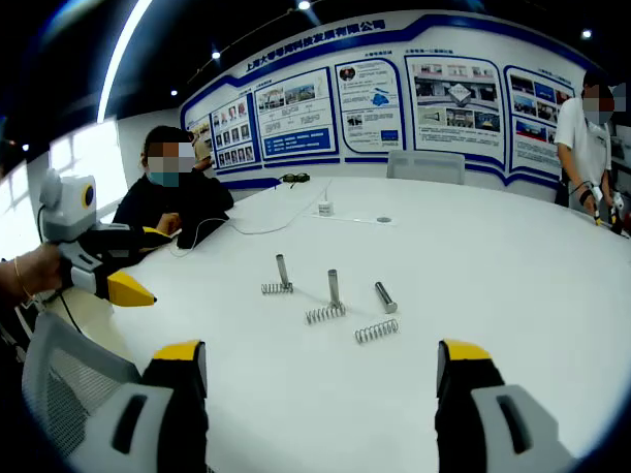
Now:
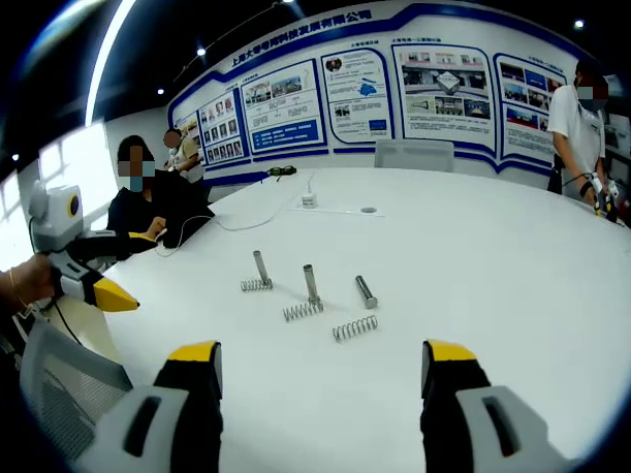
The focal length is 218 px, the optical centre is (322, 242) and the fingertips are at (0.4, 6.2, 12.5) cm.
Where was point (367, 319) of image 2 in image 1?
[387, 323]
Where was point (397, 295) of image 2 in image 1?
[415, 299]
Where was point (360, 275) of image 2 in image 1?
[380, 282]
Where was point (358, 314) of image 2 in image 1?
[379, 318]
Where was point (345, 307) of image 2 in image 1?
[366, 311]
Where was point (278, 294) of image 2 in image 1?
[298, 298]
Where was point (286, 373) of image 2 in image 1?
[309, 374]
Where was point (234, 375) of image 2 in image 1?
[250, 377]
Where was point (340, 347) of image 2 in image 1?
[361, 350]
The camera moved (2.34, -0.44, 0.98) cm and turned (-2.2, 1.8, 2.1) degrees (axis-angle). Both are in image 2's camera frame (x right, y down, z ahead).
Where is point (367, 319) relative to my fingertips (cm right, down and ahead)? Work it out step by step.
In image 1: (387, 323)
Lens distortion: too large to triangulate
Depth ≈ 24.0 cm
Right of the camera ≈ 5.2 cm
Down from the camera ≈ 9.1 cm
From the fingertips = (right, down, depth) - fingertips = (5.2, 9.1, 24.0) - (0.4, 6.2, 12.5) = (4.8, 2.9, 11.5) cm
Is that point where the fingertips would close? no
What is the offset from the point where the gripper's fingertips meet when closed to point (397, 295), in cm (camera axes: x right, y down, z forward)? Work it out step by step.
In image 1: (415, 299)
Lens distortion: too large to triangulate
Depth ≈ 27.8 cm
Right of the camera ≈ 10.1 cm
Down from the camera ≈ 7.3 cm
From the fingertips = (right, down, depth) - fingertips = (10.1, 7.3, 27.8) - (0.4, 6.2, 12.5) = (9.7, 1.1, 15.3) cm
Is that point where the fingertips would close? no
